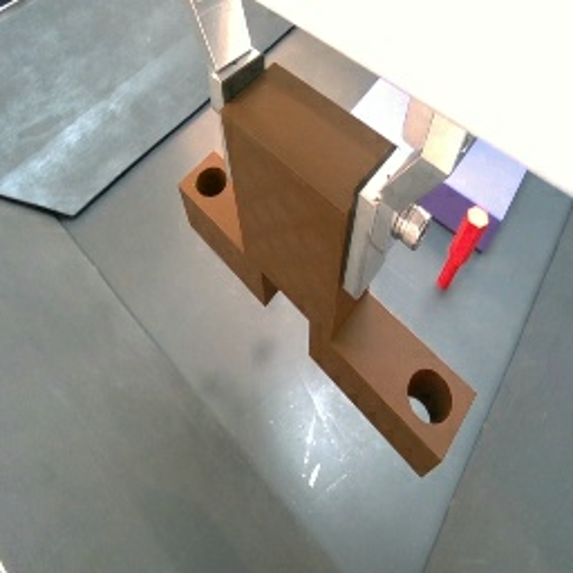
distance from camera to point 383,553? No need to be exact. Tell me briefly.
It's 33 cm away.
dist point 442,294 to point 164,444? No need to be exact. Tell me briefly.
Roughly 35 cm.
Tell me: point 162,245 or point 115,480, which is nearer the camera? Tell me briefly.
Closer: point 115,480
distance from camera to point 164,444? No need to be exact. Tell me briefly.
32 cm or so.
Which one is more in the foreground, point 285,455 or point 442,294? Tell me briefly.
Point 285,455 is in front.
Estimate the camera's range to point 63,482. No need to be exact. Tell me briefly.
About 25 cm from the camera.
